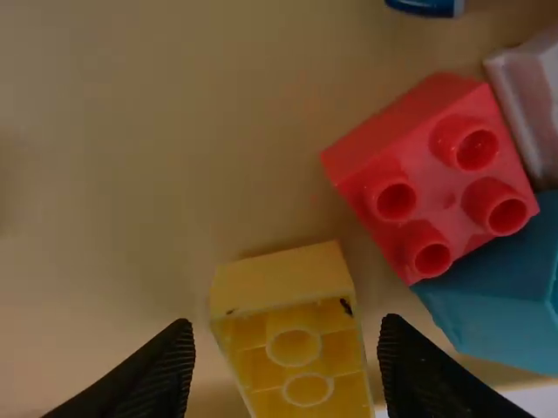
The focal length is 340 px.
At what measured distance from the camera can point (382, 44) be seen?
2.85 inches

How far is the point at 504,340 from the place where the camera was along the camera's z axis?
0.268 ft

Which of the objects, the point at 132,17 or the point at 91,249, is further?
the point at 91,249

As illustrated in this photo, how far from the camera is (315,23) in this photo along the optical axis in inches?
2.75

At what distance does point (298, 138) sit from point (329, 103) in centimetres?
1.0

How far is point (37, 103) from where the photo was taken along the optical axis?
0.074m

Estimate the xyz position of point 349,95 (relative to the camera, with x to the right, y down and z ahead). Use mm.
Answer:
(14, -26, 77)

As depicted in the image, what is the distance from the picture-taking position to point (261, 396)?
8.8cm

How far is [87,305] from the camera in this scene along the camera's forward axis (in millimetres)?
99

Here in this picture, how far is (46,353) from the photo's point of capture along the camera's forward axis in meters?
0.106

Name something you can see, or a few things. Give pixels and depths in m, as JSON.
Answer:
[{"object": "red block", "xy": [445, 174], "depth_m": 0.065}, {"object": "loose yellow block", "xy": [283, 282], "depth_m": 0.081}]

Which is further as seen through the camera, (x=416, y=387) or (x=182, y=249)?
(x=182, y=249)

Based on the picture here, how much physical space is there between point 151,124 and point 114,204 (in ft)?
0.077

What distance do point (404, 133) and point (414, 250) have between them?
0.078 feet

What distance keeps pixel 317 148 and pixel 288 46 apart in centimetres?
2.3

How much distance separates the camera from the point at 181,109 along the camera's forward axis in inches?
2.99

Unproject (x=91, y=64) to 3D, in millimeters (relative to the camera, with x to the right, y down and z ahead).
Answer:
(-41, -31, 71)
